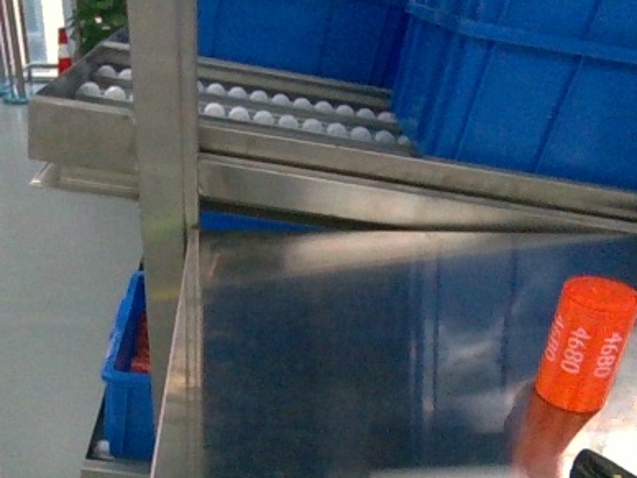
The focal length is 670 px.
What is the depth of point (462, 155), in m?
0.812
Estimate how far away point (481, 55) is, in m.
0.747
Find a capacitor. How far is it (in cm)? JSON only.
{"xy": [586, 342], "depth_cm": 43.1}
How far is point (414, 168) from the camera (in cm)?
76.6
